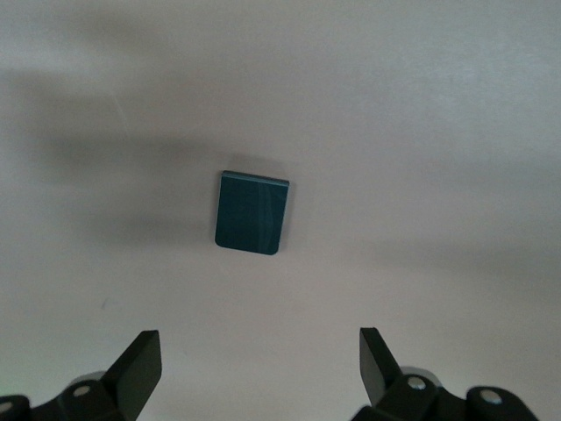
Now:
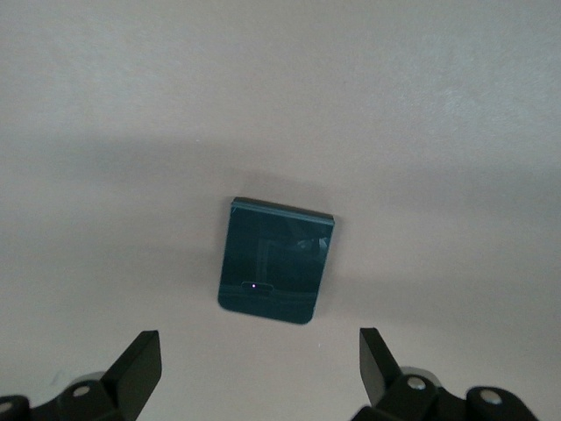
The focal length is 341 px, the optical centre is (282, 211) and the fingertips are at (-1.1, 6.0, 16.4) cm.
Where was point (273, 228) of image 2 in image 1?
[250, 190]
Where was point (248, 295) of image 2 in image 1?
[235, 234]
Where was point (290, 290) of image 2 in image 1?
[262, 231]
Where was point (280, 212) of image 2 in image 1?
[253, 179]
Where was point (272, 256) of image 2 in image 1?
[249, 209]
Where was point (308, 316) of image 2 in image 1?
[275, 248]
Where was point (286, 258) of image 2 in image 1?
[258, 210]
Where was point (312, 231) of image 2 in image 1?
[275, 192]
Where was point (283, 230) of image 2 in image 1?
[256, 191]
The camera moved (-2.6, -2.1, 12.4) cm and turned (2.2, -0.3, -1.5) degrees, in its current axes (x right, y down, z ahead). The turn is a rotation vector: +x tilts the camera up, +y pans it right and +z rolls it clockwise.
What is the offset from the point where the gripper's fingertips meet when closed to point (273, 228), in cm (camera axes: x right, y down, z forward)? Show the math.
In image 1: (250, 190)
Lens distortion: small
Corrected for the turn = (250, 190) rotated by (-2.2, 0.3, 1.5) degrees = (252, 202)
Shift in y = 202 - 228 = -26 px
Pixels from centre = 202 - 211 = -9 px
Depth = (focal length · move down - pixels from centre · move ahead) / shift = (341 · (-2.1) - (-9) · 12.4) / (-26) = (-716.1 - (-111.6)) / (-26) = -604.5 / (-26) = 23.2 cm
Right of the camera = (x - centre x) · depth / focal length = (273 - 282) · 23.2 / 341 = -0.6 cm
Down from the camera = (y - centre y) · depth / focal length = (228 - 211) · 23.2 / 341 = 1.2 cm
Offset = (right, down, depth) - fingertips = (-0.6, 1.2, 23.2) - (-1.1, 6.0, 16.4) = (0.5, -4.8, 6.8) cm
Between the fingers? no
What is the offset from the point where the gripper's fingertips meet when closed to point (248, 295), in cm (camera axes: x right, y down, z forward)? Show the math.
In image 1: (235, 234)
Lens distortion: small
Corrected for the turn = (235, 234) rotated by (-2.2, 0.3, 1.5) degrees = (236, 246)
Shift in y = 246 - 295 = -49 px
Pixels from centre = 246 - 211 = 35 px
Depth = (focal length · move down - pixels from centre · move ahead) / shift = (341 · (-2.1) - 35 · 12.4) / (-49) = (-716.1 - 434) / (-49) = -1150.1 / (-49) = 23.5 cm
Right of the camera = (x - centre x) · depth / focal length = (248 - 282) · 23.5 / 341 = -2.3 cm
Down from the camera = (y - centre y) · depth / focal length = (295 - 211) · 23.5 / 341 = 5.8 cm
Offset = (right, down, depth) - fingertips = (-2.3, 5.8, 23.5) - (-1.1, 6.0, 16.4) = (-1.2, -0.2, 7.1) cm
Between the fingers? no
